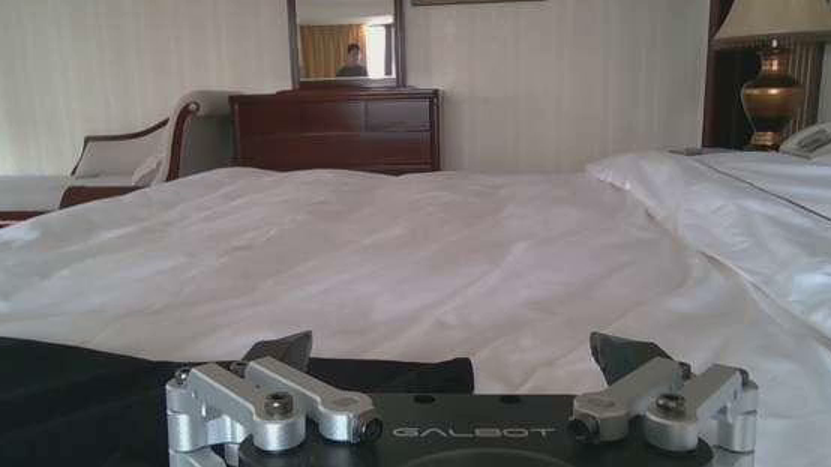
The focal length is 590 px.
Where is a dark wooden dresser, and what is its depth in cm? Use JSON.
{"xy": [366, 129], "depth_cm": 323.9}
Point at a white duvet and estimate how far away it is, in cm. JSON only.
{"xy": [699, 257], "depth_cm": 78.5}
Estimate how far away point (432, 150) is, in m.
3.233
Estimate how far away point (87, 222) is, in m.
1.047
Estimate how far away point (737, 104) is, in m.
3.346
